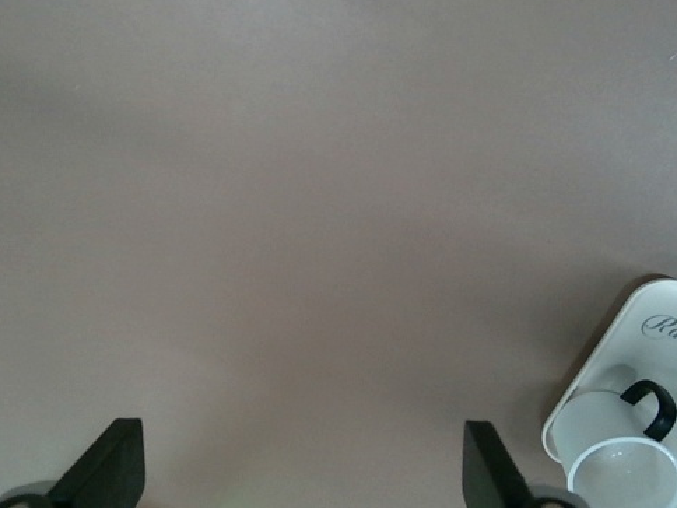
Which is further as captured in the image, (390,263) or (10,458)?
(10,458)

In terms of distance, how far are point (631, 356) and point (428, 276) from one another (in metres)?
0.21

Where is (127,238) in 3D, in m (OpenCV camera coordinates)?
(-0.223, -0.016, 0.572)

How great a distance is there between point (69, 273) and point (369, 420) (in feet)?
1.21

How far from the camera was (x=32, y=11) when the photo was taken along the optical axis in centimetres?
51.7

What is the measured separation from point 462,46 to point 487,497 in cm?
42.6

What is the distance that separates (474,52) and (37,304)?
0.54 metres

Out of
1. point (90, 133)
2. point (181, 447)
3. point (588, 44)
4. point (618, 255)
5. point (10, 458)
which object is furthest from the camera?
point (10, 458)

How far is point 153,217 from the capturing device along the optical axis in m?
0.56

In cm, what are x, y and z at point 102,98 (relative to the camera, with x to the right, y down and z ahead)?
(-23.4, -15.4, 53.2)

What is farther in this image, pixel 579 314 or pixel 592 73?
pixel 579 314

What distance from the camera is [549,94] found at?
473 mm

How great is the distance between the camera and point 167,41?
50.6cm

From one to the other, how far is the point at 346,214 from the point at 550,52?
0.23 meters

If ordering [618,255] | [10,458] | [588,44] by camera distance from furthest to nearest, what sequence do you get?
[10,458]
[618,255]
[588,44]

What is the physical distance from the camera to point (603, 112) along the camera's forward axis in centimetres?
47.1

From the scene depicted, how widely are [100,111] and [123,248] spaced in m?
0.14

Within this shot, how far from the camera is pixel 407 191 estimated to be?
0.52 meters

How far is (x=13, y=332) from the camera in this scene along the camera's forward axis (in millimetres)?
628

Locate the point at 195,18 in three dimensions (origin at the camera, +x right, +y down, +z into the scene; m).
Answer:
(-0.133, -0.218, 0.497)

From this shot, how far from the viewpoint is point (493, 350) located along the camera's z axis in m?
0.55

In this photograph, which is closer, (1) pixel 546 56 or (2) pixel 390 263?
(1) pixel 546 56

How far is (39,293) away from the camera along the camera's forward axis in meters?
0.61
